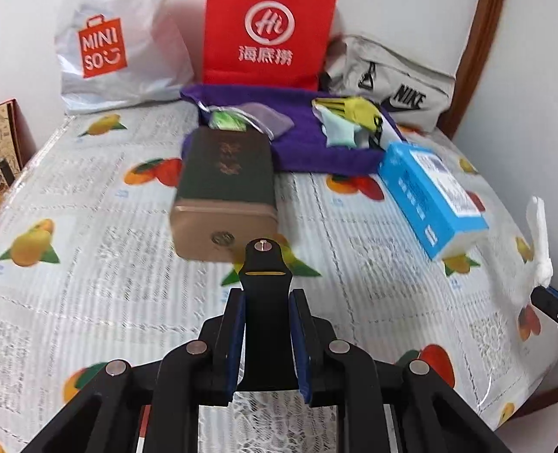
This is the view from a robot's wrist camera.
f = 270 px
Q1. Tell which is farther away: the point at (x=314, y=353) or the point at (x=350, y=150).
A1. The point at (x=350, y=150)

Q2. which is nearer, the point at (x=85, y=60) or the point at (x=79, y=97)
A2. The point at (x=85, y=60)

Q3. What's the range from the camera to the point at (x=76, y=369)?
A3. About 13.2 centimetres

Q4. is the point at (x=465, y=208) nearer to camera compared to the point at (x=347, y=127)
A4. Yes

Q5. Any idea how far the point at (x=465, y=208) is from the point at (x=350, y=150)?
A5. About 16.2 centimetres

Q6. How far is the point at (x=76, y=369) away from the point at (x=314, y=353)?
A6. About 18.2 centimetres

